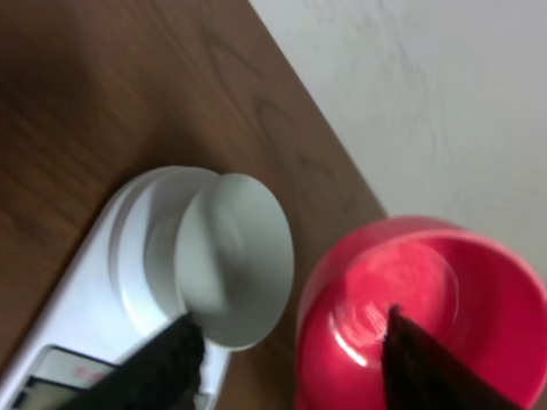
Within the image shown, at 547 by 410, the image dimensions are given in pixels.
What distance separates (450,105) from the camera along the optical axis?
49.7cm

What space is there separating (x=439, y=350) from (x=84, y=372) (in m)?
0.227

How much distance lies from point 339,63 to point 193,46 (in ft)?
0.681

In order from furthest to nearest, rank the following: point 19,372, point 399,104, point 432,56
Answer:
point 399,104 > point 432,56 > point 19,372

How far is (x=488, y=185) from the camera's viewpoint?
61.0cm

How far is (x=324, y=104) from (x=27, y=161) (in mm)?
407

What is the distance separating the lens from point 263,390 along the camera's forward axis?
0.390m

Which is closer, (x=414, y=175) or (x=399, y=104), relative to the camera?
(x=399, y=104)

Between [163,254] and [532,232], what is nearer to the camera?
[163,254]

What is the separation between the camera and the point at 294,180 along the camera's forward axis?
0.484 meters

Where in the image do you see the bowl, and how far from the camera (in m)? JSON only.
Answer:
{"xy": [233, 268], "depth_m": 0.316}

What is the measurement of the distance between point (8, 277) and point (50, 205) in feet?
0.159

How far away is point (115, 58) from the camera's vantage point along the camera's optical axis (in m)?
0.293

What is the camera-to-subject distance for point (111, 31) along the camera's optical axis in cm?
29.3

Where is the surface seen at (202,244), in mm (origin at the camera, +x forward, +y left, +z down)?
(291, 55, 31)

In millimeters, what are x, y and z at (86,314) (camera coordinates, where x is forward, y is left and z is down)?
(233, 115, 68)

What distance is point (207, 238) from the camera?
0.295 meters

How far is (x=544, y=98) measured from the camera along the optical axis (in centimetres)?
45.2
